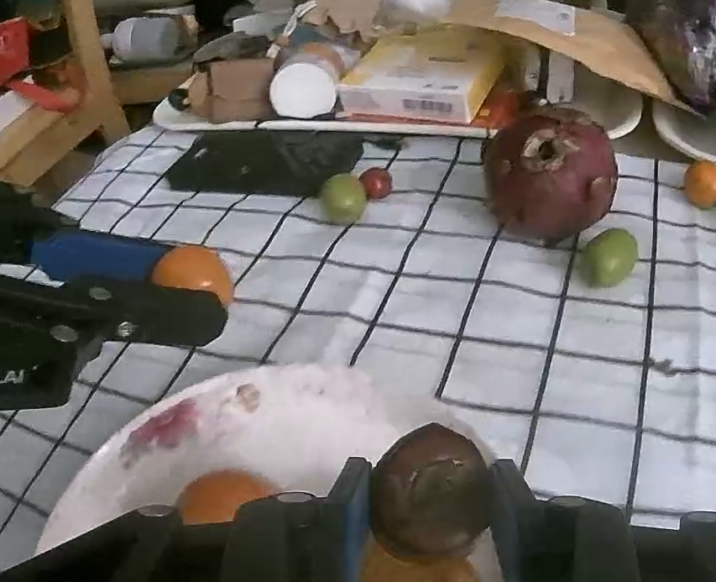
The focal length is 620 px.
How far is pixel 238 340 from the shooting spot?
336mm

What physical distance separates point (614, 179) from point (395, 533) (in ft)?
0.855

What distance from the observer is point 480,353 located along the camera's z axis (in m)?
0.299

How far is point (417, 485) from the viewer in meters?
0.129

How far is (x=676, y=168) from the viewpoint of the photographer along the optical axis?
1.249ft

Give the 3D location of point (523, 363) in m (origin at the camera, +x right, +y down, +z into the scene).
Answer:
(0.078, 0.034, 0.289)

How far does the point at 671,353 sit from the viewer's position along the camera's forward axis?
0.274 meters

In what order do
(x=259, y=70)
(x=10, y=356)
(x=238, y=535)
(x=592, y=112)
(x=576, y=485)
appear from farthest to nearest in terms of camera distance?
(x=259, y=70), (x=592, y=112), (x=576, y=485), (x=10, y=356), (x=238, y=535)

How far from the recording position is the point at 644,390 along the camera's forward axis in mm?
263

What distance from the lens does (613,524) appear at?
82mm

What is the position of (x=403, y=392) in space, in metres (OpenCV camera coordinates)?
(0.018, 0.041, 0.251)

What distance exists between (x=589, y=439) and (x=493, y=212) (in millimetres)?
153

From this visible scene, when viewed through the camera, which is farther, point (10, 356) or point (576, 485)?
point (576, 485)

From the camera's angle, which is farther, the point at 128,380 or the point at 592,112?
the point at 592,112

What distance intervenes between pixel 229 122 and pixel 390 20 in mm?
166

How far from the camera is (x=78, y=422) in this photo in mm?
313

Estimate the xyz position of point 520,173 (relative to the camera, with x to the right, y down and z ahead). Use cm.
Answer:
(8.4, -6.2, 31.9)

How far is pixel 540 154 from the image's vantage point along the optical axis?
12.31 inches

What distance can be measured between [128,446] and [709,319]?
0.941ft

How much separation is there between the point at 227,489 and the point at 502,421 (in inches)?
4.96

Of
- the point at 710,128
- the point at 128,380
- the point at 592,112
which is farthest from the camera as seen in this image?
the point at 592,112

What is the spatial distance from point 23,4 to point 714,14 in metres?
0.941

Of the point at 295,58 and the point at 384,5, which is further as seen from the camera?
the point at 384,5
